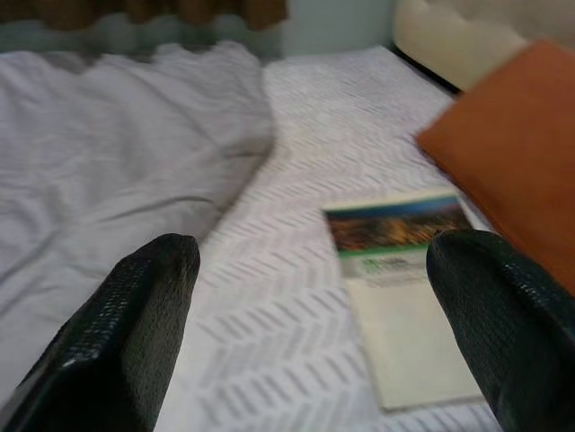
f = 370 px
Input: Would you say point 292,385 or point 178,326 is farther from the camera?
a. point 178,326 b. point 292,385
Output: b
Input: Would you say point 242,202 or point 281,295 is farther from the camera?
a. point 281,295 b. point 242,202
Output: b
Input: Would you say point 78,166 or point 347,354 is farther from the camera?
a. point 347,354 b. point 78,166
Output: b
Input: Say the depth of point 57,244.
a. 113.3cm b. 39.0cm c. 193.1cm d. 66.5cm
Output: b
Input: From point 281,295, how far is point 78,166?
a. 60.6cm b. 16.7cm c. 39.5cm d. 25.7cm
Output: c
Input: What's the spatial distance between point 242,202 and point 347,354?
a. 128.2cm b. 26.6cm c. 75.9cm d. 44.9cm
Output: b
